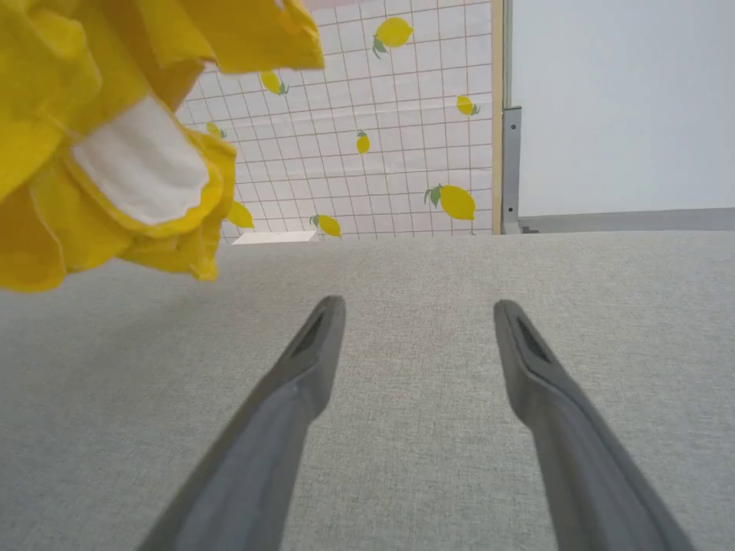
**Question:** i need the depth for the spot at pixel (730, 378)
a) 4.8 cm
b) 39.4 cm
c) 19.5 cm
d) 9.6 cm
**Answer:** c

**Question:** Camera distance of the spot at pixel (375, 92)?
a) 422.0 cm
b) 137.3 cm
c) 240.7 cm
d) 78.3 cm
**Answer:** d

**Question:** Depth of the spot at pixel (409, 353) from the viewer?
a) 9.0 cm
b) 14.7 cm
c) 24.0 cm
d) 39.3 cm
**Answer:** c

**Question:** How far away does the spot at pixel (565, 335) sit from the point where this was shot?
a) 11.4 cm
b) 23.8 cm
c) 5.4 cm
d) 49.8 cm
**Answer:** b

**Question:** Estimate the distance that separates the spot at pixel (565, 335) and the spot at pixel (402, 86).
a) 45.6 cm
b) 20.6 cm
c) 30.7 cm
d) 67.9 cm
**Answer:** d

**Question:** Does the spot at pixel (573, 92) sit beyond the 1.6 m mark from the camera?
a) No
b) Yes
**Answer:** a

